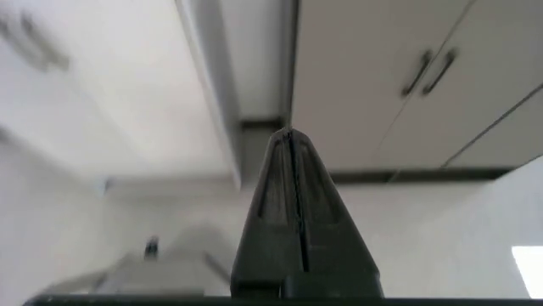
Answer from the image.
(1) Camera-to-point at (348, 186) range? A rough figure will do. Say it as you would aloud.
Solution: ninety-eight centimetres
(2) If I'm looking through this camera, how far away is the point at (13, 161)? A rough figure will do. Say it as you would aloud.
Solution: ninety-five centimetres
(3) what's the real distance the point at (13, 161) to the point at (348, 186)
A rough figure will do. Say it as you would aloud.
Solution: one hundred sixteen centimetres
